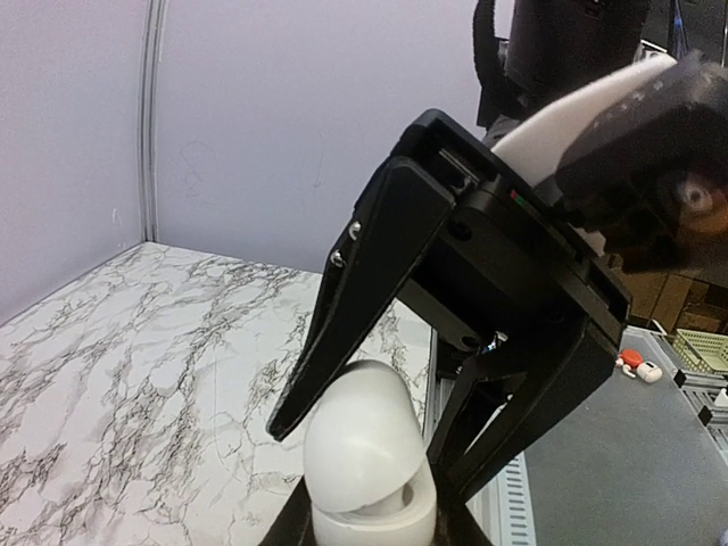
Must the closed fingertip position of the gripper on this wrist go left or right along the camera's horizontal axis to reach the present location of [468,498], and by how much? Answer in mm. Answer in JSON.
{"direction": "right", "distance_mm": 27}

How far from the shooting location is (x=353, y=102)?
0.70m

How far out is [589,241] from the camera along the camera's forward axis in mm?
109

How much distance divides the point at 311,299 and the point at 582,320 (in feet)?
2.02

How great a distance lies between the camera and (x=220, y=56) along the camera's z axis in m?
0.69

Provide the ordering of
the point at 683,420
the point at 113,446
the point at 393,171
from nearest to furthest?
the point at 393,171, the point at 113,446, the point at 683,420

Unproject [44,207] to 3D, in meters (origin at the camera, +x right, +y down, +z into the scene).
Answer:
(-0.621, -0.138, 0.540)

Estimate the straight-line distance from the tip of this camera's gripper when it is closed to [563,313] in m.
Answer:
0.07

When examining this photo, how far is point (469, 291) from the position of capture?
13.8 cm

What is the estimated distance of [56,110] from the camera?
1.655 feet

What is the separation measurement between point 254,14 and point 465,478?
86.7 cm

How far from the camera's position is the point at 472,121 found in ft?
2.21

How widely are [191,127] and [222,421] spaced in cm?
67.6

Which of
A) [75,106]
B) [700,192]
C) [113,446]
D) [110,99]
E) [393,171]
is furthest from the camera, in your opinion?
[110,99]

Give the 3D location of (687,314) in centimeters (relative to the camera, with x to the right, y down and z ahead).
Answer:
(248.4, 26.8, 229.8)

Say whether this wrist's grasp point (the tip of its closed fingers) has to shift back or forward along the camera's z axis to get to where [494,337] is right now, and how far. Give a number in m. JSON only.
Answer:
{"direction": "forward", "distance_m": 0.053}

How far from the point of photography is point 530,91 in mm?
135

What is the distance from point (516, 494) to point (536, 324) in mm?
340

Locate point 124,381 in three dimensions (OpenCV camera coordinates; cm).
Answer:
(-32.3, 13.3, 42.1)

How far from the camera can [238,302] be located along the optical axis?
2.129ft

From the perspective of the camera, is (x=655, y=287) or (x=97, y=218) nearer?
(x=97, y=218)

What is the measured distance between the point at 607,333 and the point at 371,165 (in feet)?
2.25

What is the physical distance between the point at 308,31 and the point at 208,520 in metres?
0.81

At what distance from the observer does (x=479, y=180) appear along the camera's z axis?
0.11 m

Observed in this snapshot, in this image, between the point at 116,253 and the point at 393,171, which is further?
the point at 116,253

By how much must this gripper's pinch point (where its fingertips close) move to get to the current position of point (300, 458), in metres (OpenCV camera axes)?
(-0.076, 0.137, 0.282)

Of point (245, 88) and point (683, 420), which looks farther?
point (245, 88)
